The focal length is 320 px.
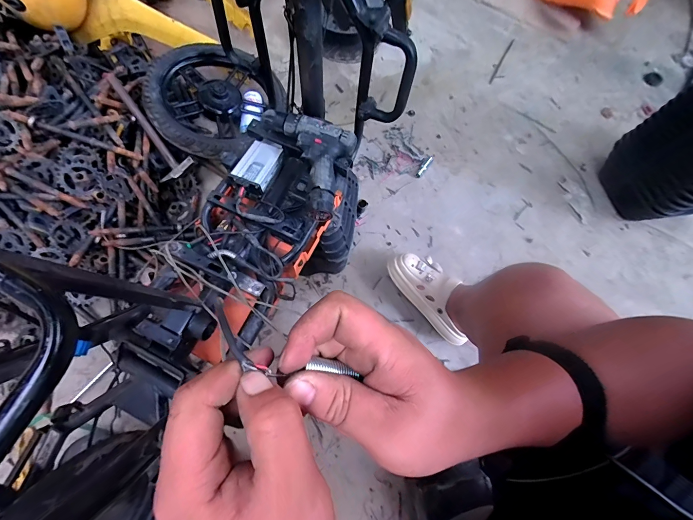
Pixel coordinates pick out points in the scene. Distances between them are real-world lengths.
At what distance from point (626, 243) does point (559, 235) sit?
0.816ft

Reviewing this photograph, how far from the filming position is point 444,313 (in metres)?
0.814

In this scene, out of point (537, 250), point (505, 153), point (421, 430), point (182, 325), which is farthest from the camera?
point (505, 153)

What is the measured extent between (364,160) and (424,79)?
1.548ft

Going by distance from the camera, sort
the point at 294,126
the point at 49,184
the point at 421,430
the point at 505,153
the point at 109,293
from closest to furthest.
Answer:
1. the point at 421,430
2. the point at 109,293
3. the point at 294,126
4. the point at 49,184
5. the point at 505,153

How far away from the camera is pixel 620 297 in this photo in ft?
3.426

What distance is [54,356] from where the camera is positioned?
0.687 ft

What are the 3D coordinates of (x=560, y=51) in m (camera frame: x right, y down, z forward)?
(1.035, -1.007, 1.560)

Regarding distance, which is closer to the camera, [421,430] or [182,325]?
[421,430]

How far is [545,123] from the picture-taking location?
4.285ft

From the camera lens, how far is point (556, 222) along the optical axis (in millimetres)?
1092

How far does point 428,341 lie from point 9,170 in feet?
3.744

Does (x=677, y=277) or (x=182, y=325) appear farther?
(x=677, y=277)

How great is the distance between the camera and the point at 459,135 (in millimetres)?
1188

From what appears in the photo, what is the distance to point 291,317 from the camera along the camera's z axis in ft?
2.878

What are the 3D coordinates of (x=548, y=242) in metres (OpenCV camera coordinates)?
(0.662, -0.057, 1.058)

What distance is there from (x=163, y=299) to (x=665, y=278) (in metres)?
1.494

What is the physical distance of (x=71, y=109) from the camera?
868mm

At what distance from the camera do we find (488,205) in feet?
3.512

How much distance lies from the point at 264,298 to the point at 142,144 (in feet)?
2.174

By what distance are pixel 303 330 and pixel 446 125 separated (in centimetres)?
122.3

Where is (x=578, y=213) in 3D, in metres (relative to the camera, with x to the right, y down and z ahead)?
(0.817, -0.166, 1.138)

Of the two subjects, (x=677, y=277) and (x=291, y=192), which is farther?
(x=677, y=277)
